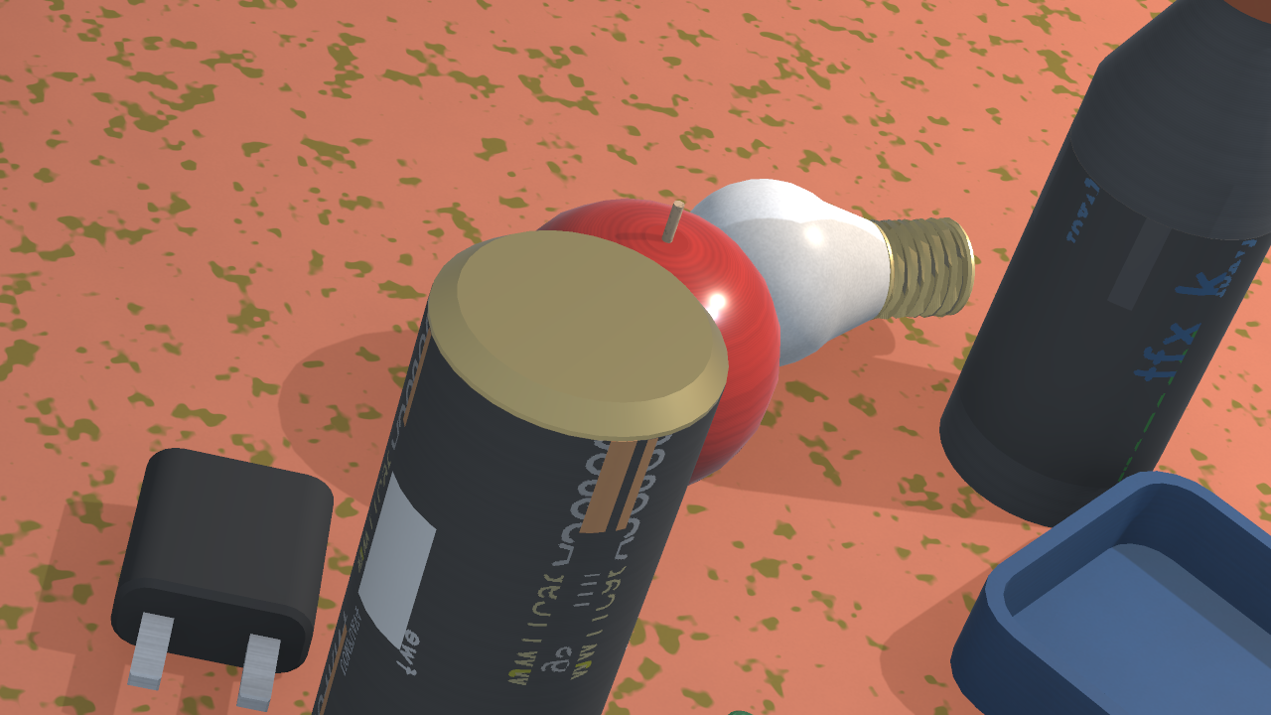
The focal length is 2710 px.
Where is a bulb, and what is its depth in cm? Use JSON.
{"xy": [840, 261], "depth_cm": 66.2}
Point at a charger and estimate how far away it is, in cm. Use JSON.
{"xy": [222, 568], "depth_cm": 55.4}
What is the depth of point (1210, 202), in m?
0.606
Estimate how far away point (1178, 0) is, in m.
0.611
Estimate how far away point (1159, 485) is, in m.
0.654
